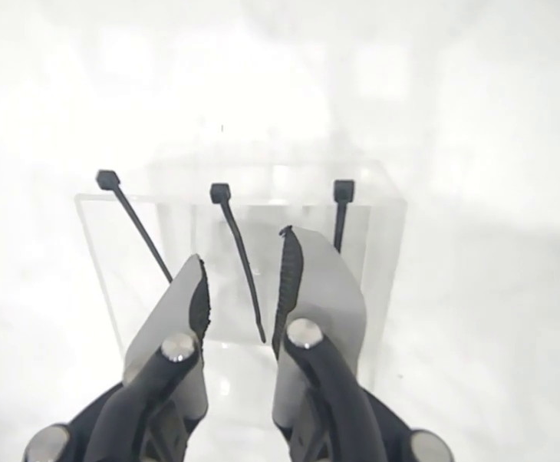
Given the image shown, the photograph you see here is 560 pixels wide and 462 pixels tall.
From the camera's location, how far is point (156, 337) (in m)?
0.08

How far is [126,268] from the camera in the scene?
0.511 feet

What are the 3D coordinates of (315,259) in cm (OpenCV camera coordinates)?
(1.0, 0.8, 9.2)

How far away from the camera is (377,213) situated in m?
0.13

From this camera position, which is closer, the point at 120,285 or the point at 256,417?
the point at 120,285

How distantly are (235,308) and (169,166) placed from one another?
0.07m

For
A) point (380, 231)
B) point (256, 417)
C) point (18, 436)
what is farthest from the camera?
point (18, 436)

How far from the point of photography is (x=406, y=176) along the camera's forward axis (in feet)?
0.41

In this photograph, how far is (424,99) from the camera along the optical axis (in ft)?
0.38

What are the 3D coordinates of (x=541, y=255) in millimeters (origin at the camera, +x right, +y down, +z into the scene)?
(91, 10, 129)

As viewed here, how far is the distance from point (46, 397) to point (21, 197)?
147mm

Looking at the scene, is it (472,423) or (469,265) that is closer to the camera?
(469,265)

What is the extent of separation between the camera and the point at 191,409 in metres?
0.07

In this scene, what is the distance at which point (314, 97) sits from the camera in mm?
118

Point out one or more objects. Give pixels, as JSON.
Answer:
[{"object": "clear stand", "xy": [382, 238]}]

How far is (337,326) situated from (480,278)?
0.09 m

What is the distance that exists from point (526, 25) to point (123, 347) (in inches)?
8.04

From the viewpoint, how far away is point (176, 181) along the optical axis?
5.34 inches
